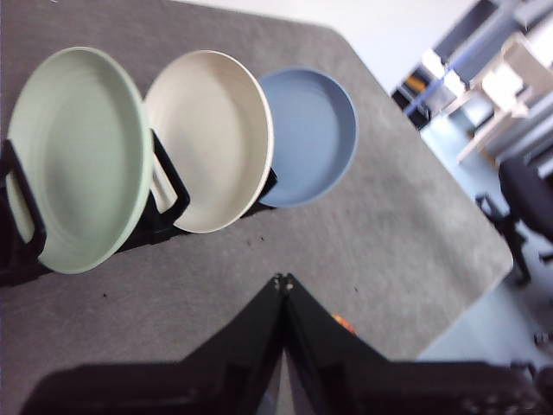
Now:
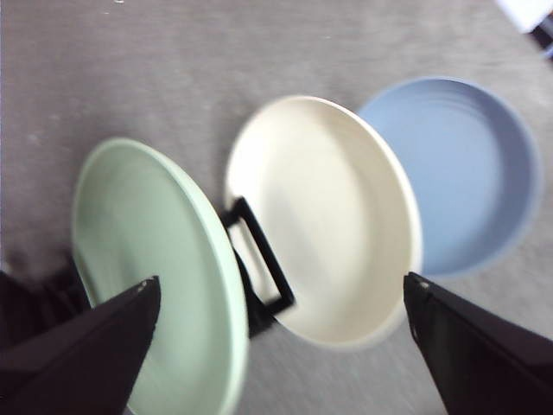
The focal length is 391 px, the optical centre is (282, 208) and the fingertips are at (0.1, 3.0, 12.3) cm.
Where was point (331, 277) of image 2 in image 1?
[217, 187]
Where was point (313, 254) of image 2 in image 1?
[204, 173]
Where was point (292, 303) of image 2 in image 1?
[188, 203]
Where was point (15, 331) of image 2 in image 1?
out of view
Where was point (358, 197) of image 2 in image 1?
[238, 126]
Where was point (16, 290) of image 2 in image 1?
out of view
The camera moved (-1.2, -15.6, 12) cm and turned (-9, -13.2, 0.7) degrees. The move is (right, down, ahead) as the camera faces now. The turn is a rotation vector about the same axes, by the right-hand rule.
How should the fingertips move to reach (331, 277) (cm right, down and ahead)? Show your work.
Same point in image 1: (217, 187)
Lens distortion: small
With the camera's turn undone = (217, 187) rotated by (9, 13.2, -0.7) degrees = (307, 125)
Shift in y = 125 - 277 = -152 px
Pixels from centre = 125 - 208 = -83 px
Depth = (focal length * move down - pixels from centre * move ahead) / shift = (391 * (-15.6) - (-83) * 12) / (-152) = (-6099.6 - (-996)) / (-152) = -5103.6 / (-152) = 33.6 cm
Right of the camera = (x - centre x) * depth / focal length = (331 - 282) * 33.6 / 391 = 4.2 cm
Down from the camera = (y - centre y) * depth / focal length = (277 - 208) * 33.6 / 391 = 5.9 cm
Offset = (right, down, depth) - fingertips = (4.2, 5.9, 33.6) - (0.1, 3.0, 12.3) = (4.1, 2.9, 21.3) cm
Between the fingers? no
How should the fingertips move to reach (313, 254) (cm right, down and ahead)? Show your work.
Same point in image 1: (204, 173)
Lens distortion: small
With the camera's turn undone = (204, 173) rotated by (9, 13.2, -0.7) degrees = (294, 111)
Shift in y = 111 - 254 = -143 px
Pixels from centre = 111 - 208 = -97 px
Depth = (focal length * move down - pixels from centre * move ahead) / shift = (391 * (-15.6) - (-97) * 12) / (-143) = (-6099.6 - (-1164)) / (-143) = -4935.6 / (-143) = 34.5 cm
Right of the camera = (x - centre x) * depth / focal length = (313 - 282) * 34.5 / 391 = 2.7 cm
Down from the camera = (y - centre y) * depth / focal length = (254 - 208) * 34.5 / 391 = 4.1 cm
Offset = (right, down, depth) - fingertips = (2.7, 4.1, 34.5) - (0.1, 3.0, 12.3) = (2.6, 1.1, 22.2) cm
Between the fingers? no
